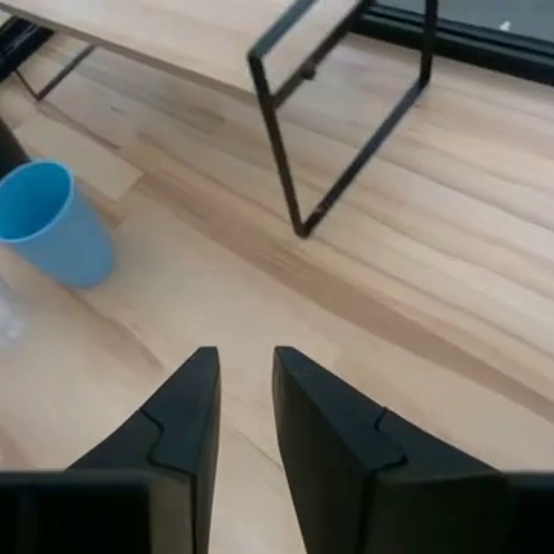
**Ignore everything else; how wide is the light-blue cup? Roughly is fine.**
3 inches

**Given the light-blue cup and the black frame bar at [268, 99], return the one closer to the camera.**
the black frame bar

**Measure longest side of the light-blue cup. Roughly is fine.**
4 inches

